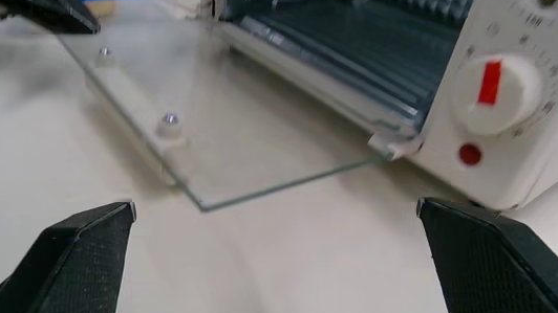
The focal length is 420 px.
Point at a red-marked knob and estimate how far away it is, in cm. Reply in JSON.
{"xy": [493, 92], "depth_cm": 20.7}
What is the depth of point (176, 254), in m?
0.21
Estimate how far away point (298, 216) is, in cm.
23.6
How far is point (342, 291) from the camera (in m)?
0.19
